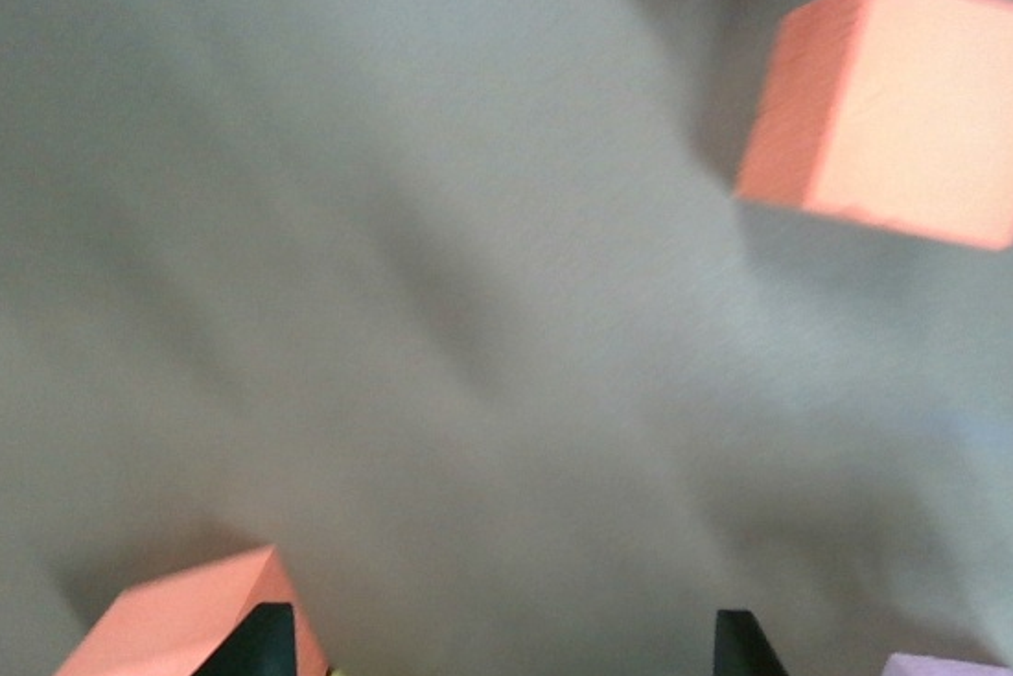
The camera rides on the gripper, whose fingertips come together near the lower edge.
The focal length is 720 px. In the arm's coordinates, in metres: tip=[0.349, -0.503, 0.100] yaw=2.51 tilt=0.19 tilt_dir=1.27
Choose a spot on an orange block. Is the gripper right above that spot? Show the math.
Orange block: pixel (919, 91)
Spot straight below the gripper: (504, 464)
Offset right in the image ≈ 0.113 m
Offset up in the image ≈ 0.123 m
Image right, in the arm's axes = (cos(yaw), sin(yaw)) = (cos(2.51), sin(2.51)) = (-0.807, 0.590)
Image up, in the arm's axes = (-sin(yaw), cos(yaw)) = (-0.590, -0.807)
Move = offset right × image right + offset up × image up = 0.113 × (-0.807, 0.590) + 0.123 × (-0.590, -0.807) = (-0.164, -0.033) m
Target = tip + move = (0.349, -0.503) + (-0.164, -0.033) = (0.185, -0.536) m
Distance to move = √((-0.164)² + (-0.033)²) = 0.167 m
Lined up (within 0.02 m)? 0.167 ≥ 0.02, so no
